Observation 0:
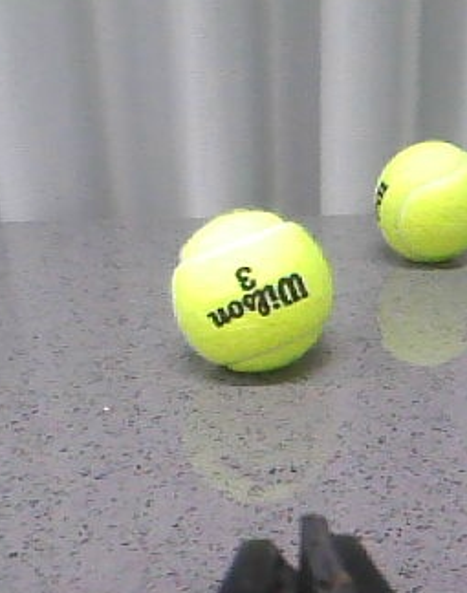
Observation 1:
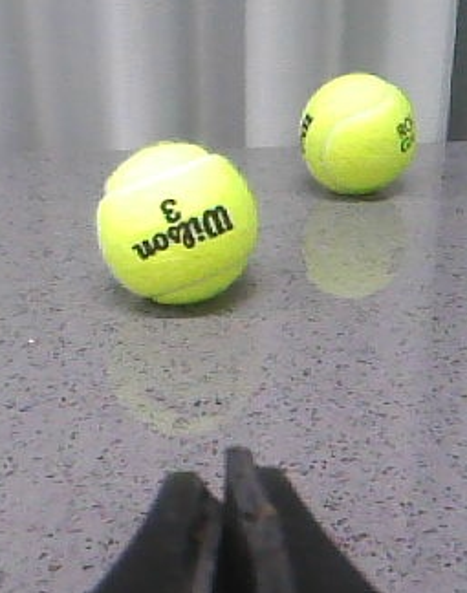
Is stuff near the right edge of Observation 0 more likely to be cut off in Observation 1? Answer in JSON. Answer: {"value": "no"}
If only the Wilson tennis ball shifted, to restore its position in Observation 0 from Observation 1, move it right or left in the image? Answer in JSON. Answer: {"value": "right"}
